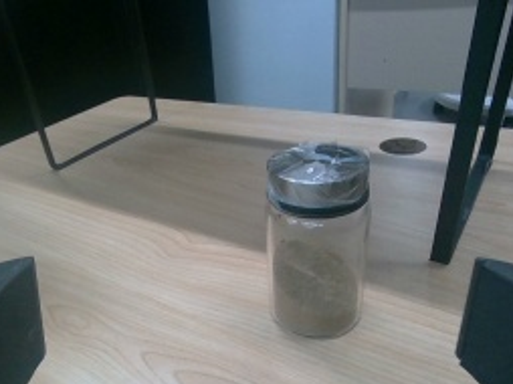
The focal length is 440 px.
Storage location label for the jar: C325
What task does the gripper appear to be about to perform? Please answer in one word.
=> Grasping
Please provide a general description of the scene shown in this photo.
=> A clear jar with a metallic lid stands on a light wooden table, and it contains a brownish substance. Dark metal frames stand on the table to the left and right, and dark gripper jaws are visible at the lower edges of the view. The background includes a black area, a pale blue-grey surface and some beige panelling.
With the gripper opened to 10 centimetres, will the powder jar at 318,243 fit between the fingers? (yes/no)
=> yes
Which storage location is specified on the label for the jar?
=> The specified storage location is C325.
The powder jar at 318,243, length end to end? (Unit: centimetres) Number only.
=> 13.1
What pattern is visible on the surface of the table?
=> The table surface displays a light wood-grain pattern.
